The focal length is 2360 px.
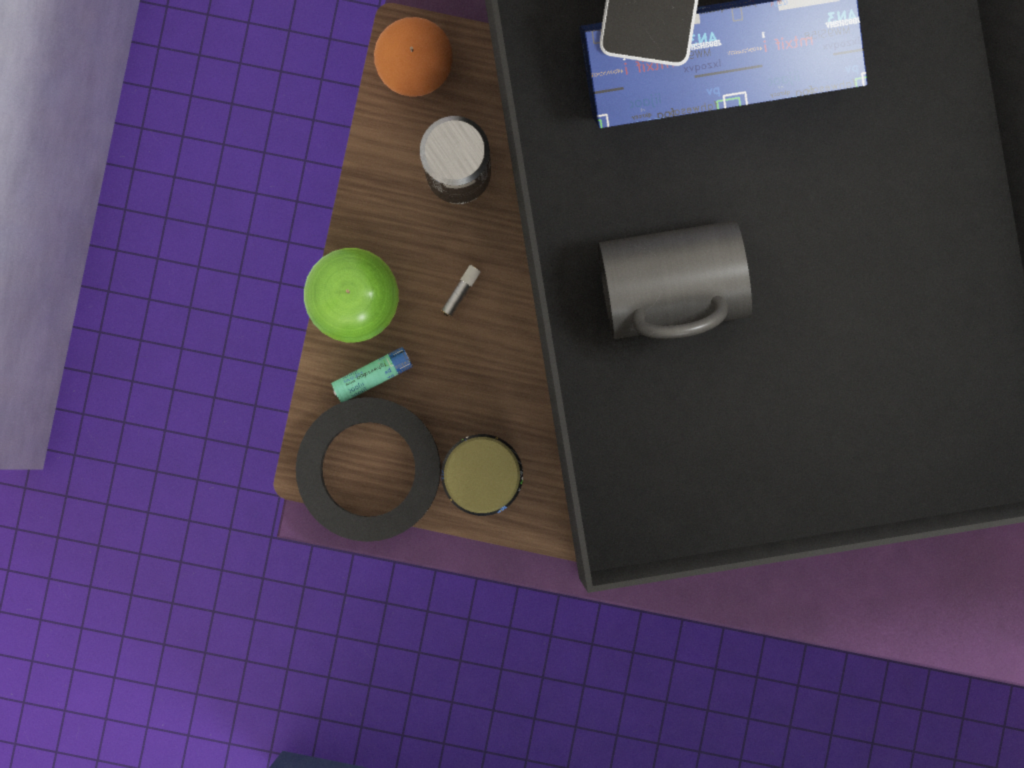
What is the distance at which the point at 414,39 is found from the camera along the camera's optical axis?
6.127ft

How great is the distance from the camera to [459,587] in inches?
102.28

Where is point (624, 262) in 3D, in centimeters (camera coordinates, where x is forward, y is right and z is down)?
(184.3, 8.8, -9.5)

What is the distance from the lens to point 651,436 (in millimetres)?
1912

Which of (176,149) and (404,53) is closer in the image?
(404,53)

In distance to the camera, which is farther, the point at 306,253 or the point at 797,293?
the point at 306,253

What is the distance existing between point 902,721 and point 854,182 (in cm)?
87.3

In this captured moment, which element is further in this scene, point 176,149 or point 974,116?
point 176,149

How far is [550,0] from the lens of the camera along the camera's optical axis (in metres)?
1.924

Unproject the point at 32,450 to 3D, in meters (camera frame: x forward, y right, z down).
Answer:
(2.525, -0.513, 0.071)

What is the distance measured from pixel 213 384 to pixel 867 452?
3.054 ft

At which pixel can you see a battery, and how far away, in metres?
[460, 291], 1.907 metres

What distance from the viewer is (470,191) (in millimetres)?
1848

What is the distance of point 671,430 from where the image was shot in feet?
6.272

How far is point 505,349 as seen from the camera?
1916 millimetres

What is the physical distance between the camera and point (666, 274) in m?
1.838

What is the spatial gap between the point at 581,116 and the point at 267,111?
77.4cm

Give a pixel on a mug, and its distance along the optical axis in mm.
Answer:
(675, 281), 1838 mm

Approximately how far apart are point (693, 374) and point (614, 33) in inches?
11.21
